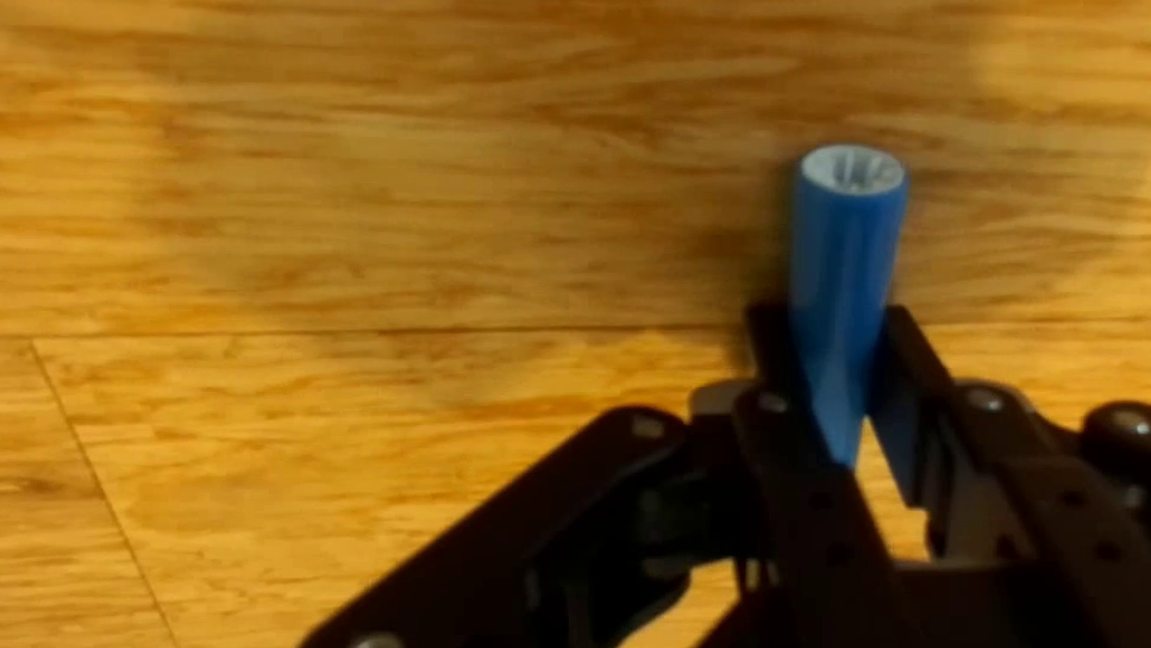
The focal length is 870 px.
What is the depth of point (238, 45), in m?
0.13
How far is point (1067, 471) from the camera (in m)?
0.10
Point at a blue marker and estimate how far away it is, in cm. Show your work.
Location: (850, 250)
Edges: (788, 295), (884, 311)
Size in pixels = √((884 − 788)² + (311 − 295)²) = 97 px
Physical size ≈ 1.6 cm
Depth = focal length × physical size / size in pixels = 870 × 1.6 / 97 = 14.4 cm
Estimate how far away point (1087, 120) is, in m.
0.15
